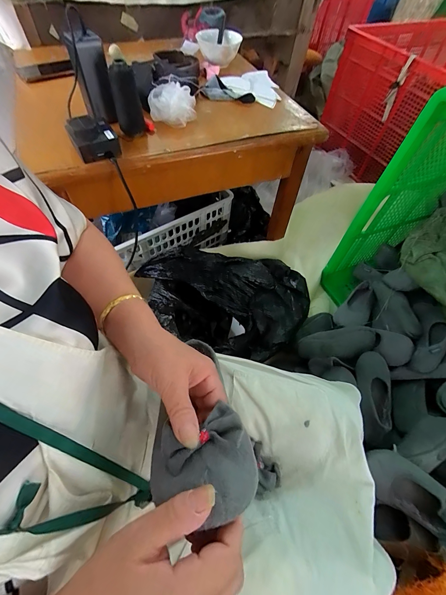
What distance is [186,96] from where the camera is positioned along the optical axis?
550mm

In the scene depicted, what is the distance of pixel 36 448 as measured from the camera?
18.8 centimetres

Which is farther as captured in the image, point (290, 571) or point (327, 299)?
point (327, 299)

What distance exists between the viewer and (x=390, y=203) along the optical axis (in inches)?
31.80

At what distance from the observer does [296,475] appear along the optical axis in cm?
41.1

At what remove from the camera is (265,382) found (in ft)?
1.376

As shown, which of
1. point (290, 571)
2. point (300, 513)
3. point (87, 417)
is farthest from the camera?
point (300, 513)

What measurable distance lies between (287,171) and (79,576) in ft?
2.404

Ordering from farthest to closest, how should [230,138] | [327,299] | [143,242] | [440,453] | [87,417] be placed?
[327,299] > [143,242] > [440,453] > [230,138] > [87,417]

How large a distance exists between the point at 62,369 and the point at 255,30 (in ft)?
4.380

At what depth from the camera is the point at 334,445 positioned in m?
0.397

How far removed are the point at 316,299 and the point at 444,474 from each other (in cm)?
58.9

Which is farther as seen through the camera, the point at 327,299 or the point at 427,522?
the point at 327,299

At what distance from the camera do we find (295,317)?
819 mm

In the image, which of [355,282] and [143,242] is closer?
[143,242]

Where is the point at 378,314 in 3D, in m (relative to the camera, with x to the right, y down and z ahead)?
(0.507, 0.056, 0.875)

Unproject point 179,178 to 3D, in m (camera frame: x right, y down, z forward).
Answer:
(-0.090, -0.249, 0.561)

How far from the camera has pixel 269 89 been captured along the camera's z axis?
2.220 ft

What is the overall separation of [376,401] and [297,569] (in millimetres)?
512

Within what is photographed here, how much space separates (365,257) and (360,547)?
36.99 inches

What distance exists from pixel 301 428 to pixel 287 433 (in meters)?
0.022

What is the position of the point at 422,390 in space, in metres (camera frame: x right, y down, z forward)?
(0.552, 0.257, 0.746)

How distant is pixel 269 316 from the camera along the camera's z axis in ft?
2.646
